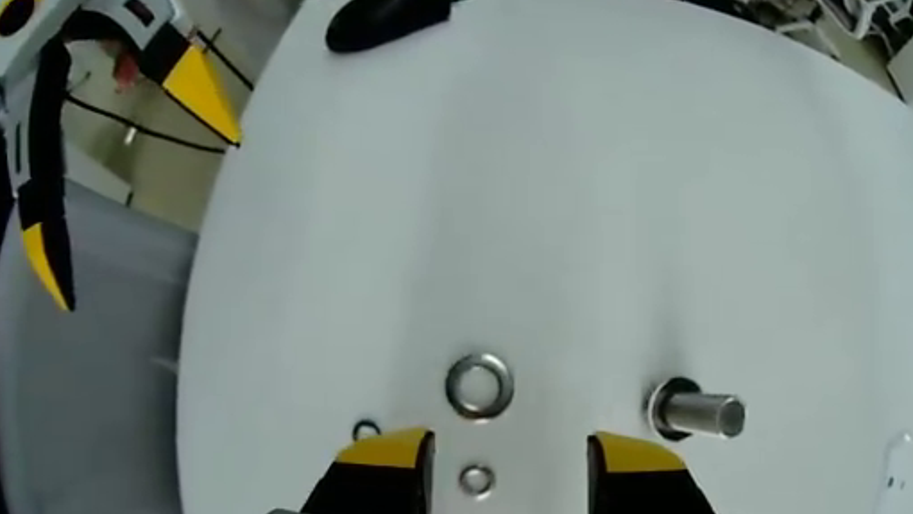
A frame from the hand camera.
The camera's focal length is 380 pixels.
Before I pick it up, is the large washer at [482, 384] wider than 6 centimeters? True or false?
False.
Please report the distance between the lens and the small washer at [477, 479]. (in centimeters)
Approximately 18.1 centimeters.
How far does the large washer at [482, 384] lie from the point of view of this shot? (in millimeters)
Approximately 195 millimeters.
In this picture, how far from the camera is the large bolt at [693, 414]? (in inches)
Approximately 5.7 inches.
